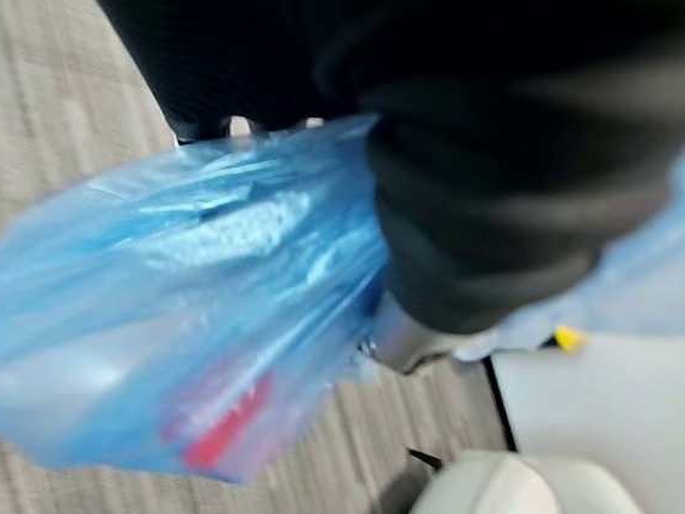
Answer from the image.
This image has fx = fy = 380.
the spot at (165,435) depth: 3.3 inches
the spot at (16,112) z-depth: 20.8 inches
the spot at (354,235) observed depth: 3.8 inches
the spot at (226,426) camera distance: 3.6 inches
camera range to the spot at (186,312): 3.4 inches
real distance the spot at (194,165) to the spot at (186,312): 1.5 inches
